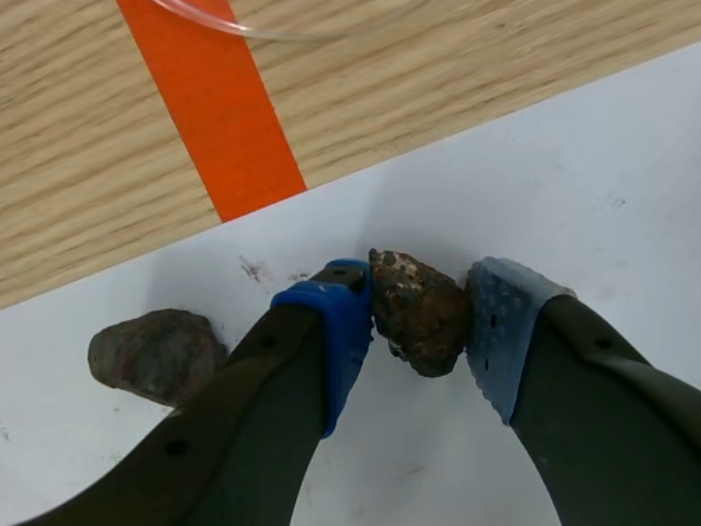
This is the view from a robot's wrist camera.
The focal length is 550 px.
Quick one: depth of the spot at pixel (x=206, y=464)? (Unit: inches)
Looks like 2.9 inches.
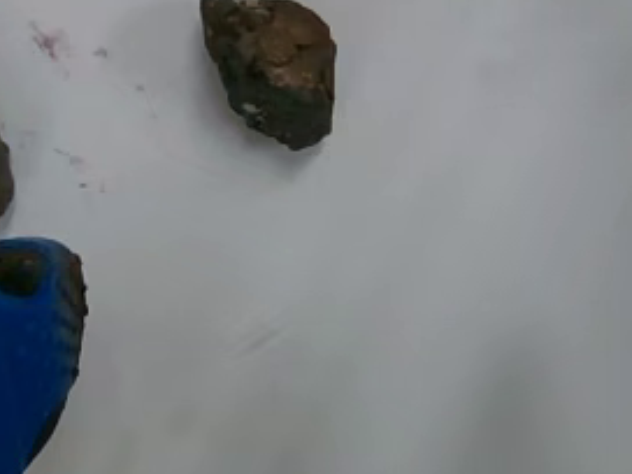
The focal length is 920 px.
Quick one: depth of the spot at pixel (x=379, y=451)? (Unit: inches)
Looks like 7.0 inches.
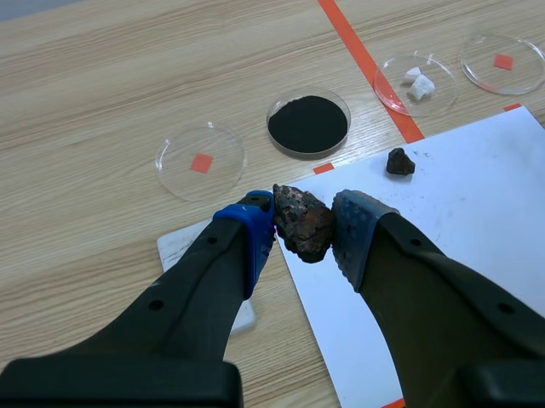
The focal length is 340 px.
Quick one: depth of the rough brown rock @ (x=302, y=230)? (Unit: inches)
Looks like 5.5 inches.
